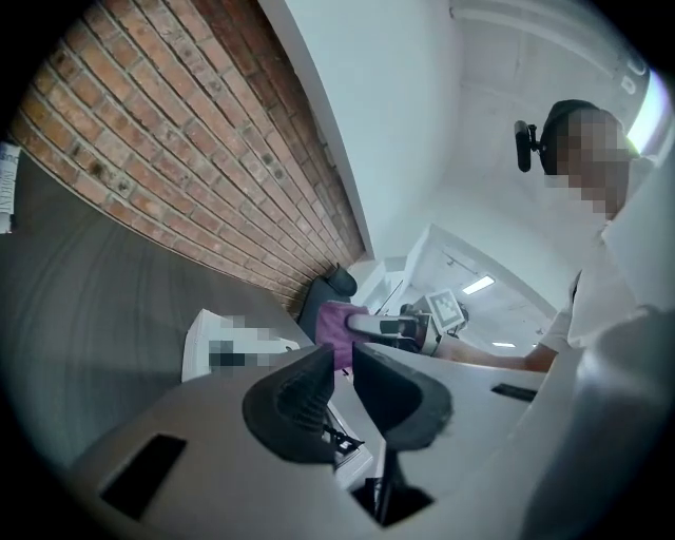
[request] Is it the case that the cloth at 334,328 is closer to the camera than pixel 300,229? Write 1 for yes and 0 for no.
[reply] 1
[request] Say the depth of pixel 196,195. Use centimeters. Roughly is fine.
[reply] 37 cm
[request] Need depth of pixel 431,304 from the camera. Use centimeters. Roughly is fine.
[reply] 22 cm
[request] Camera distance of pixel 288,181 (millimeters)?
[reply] 583 mm
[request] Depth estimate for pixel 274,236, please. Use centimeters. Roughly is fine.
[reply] 69 cm
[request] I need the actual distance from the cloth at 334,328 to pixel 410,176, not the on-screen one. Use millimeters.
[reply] 1225 mm
